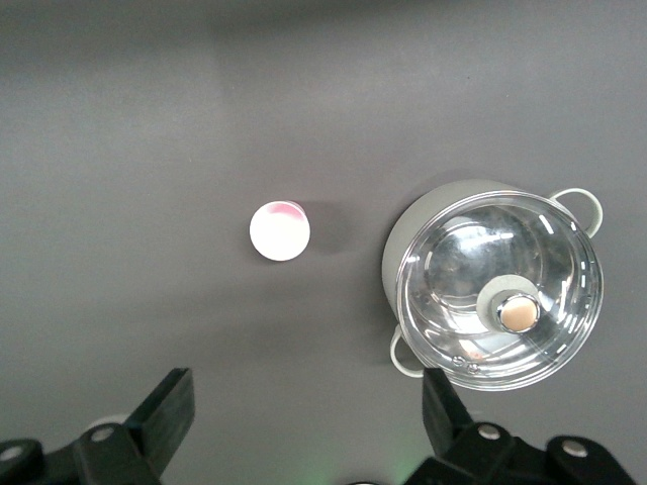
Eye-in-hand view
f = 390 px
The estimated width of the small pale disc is 3 inches.
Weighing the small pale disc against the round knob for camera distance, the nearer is the round knob.
